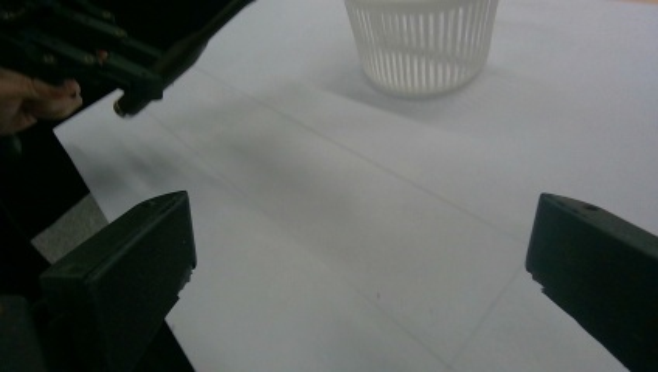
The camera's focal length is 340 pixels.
**What distance is the comb handle at pixel (182, 53) from the camera at?**
9.6 in

**In this picture, how far from the camera is the spot at pixel (256, 34)?**
19.7 in

**Estimate how far from the lens the basket at pixel (422, 42) is.**
10.9 in

**What's the range from the camera to the spot at pixel (623, 64)?**
11.2 in

**Looking at this photo, what's the depth of the spot at pixel (98, 182)?**
14.8 in

**The spot at pixel (450, 151) — depth?**
10.9 in

